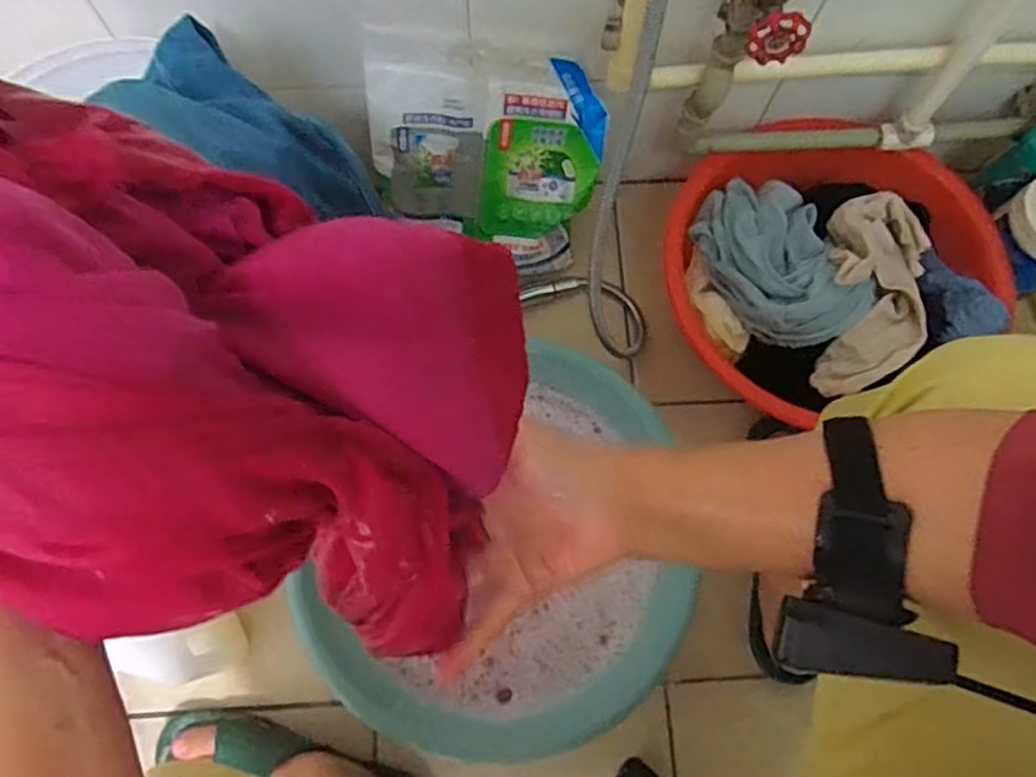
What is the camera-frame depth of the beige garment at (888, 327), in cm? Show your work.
Opposite edges: (878, 190), (856, 393)
Actual size parallel to the image plane ≈ 21.0 cm
Size in pixels = √((878 - 856)² + (393 - 190)²) = 204 px
Focal length ≈ 700 px
Distance from the camera = focal length × actual size / size in pixels = 700 × 21.0 / 204 = 72.1 cm
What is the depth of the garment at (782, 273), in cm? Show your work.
Opposite edges: (716, 189), (832, 340)
Actual size parallel to the image plane ≈ 20.2 cm
Size in pixels = √((832 - 716)² + (340 - 189)²) = 190 px
Distance from the camera = focal length × actual size / size in pixels = 700 × 20.2 / 190 = 74.4 cm
